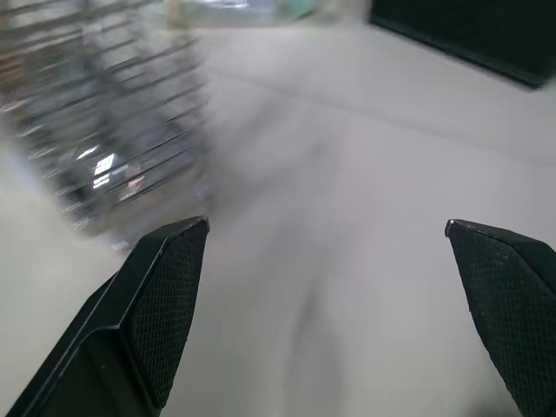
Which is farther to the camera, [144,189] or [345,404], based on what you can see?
[144,189]

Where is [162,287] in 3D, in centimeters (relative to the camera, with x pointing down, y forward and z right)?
(1.6, 6.8, -2.3)

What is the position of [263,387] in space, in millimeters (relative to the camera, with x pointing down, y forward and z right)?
(72, 136, -5)

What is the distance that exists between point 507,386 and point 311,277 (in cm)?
10.4

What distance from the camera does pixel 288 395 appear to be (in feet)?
0.446

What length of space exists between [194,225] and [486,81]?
13.70 inches

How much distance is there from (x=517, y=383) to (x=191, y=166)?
168 millimetres

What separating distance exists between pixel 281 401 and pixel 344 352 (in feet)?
0.112

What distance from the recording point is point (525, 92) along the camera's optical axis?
310 millimetres

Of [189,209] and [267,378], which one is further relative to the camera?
[189,209]

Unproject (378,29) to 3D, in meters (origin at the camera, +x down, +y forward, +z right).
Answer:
(-0.212, 0.400, 0.122)

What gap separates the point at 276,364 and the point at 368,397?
3.9 centimetres

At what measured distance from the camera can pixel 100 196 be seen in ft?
0.528

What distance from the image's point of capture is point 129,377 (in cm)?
6.0

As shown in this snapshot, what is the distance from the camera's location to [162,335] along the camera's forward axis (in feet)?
0.222

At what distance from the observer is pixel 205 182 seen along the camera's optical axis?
0.207 metres

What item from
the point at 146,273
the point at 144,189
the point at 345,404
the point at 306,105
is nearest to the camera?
the point at 146,273

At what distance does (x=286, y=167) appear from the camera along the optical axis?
23.1 centimetres

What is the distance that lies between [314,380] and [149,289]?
0.340 ft

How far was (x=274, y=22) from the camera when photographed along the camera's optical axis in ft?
1.314

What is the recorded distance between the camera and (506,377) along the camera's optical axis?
7.2 centimetres

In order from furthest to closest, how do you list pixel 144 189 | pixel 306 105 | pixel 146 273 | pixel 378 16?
pixel 378 16 → pixel 306 105 → pixel 144 189 → pixel 146 273
